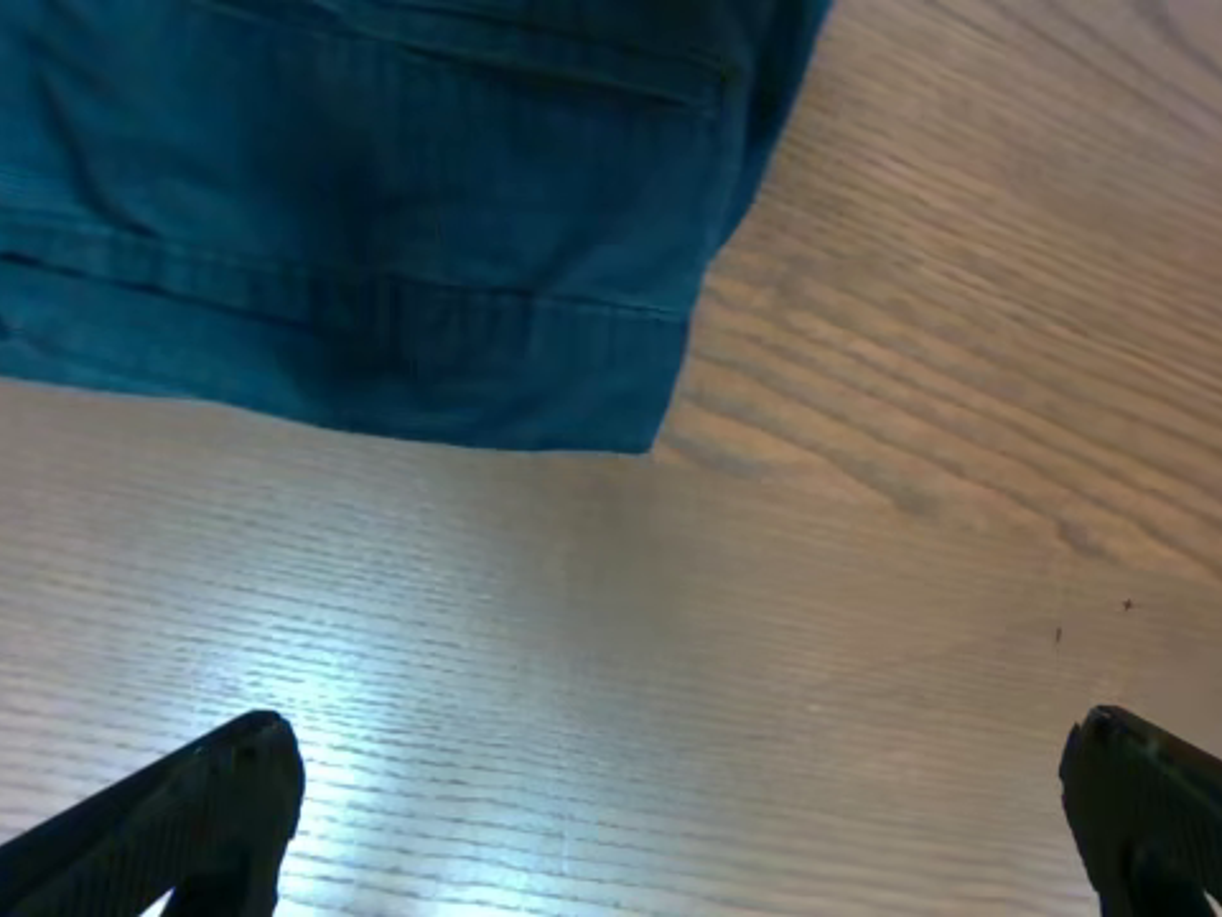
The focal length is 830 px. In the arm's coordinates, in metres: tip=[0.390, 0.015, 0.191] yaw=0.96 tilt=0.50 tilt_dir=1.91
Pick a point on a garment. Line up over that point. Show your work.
Garment: at (350, 215)
Going straight down, the gripper lands at: (507, 525)
Offset right in the picture: about -0.044 m
Offset up in the picture: about 0.083 m
Picture right, in the arm's axes = (cos(yaw), sin(yaw)) = (cos(0.96), sin(0.96)) = (0.574, 0.819)
Picture up, in the arm's axes = (-sin(yaw), cos(yaw)) = (-0.819, 0.574)
Move = offset right * picture right + offset up * picture up = -0.044 * (0.574, 0.819) + 0.083 * (-0.819, 0.574) = (-0.093, 0.012) m
New position = tip + move = (0.390, 0.015) + (-0.093, 0.012) = (0.297, 0.027) m
Distance to move = sqrt((-0.093)^2 + 0.012^2) = 0.094 m
Lined up before moving (within 0.02 m)? 0.094 >= 0.02, so no
